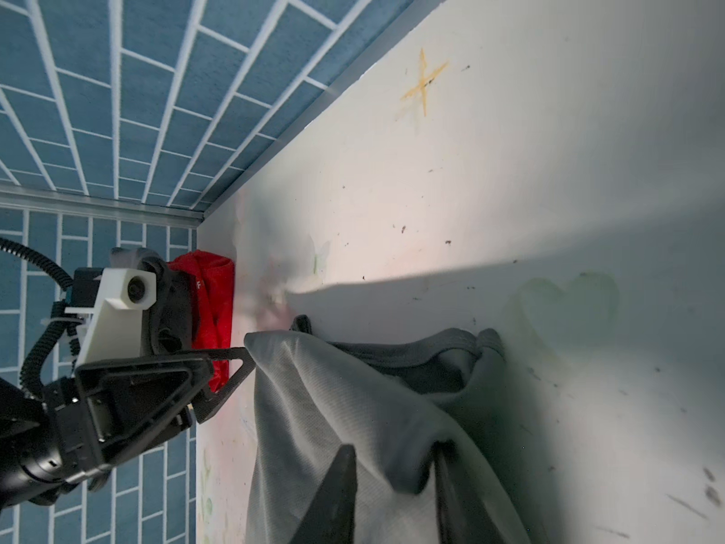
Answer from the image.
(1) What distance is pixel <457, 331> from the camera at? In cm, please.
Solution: 14.6 cm.
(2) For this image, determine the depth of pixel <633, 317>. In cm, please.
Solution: 9.3 cm.
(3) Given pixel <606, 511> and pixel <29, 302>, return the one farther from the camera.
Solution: Pixel <29, 302>.
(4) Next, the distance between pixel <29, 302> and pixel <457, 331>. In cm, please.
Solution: 76.9 cm.
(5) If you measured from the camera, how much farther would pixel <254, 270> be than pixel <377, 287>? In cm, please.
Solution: 19.1 cm.
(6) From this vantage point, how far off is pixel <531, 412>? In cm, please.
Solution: 11.7 cm.
